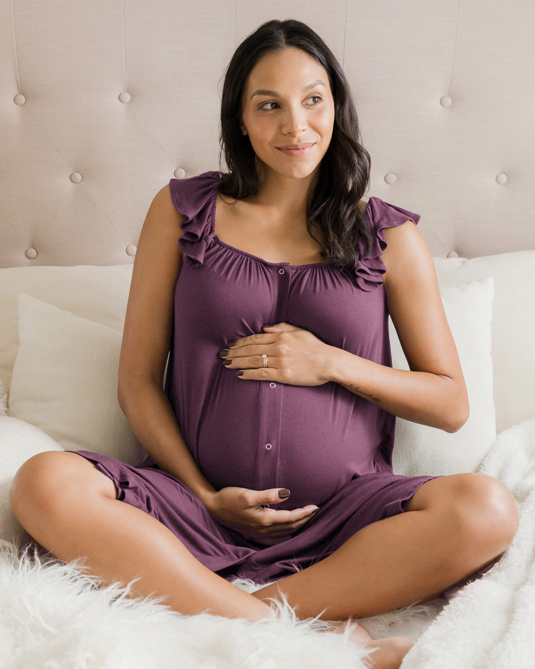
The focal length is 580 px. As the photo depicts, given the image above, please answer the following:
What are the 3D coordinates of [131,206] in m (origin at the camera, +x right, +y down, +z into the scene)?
(-0.43, -0.40, 1.85)

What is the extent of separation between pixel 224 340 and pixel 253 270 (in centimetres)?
16

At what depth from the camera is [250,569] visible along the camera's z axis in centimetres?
110

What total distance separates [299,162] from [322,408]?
1.68ft

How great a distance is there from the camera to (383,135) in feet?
6.01

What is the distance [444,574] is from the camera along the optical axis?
97cm

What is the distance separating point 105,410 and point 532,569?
91 centimetres

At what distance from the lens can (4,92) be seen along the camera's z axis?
1.81 m

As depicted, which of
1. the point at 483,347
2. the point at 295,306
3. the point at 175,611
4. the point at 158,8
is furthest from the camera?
the point at 158,8

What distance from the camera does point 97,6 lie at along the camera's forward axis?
1768 mm

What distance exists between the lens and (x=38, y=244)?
189 cm

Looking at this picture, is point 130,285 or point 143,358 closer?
point 143,358

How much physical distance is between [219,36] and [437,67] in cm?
67

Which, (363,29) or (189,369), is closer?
(189,369)

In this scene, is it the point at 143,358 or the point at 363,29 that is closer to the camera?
the point at 143,358

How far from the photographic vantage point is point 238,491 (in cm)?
114

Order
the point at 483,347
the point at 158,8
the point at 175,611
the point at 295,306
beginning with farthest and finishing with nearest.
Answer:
the point at 158,8 > the point at 483,347 > the point at 295,306 > the point at 175,611

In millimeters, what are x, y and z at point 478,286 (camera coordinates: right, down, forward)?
(542, -122, 1496)

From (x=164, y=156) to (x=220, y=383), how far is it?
0.94 meters

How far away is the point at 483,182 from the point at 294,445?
115 centimetres

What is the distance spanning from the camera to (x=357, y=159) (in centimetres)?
134

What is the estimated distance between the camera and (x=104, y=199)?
185 cm

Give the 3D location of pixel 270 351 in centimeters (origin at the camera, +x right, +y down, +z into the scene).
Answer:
(1, 3, 116)
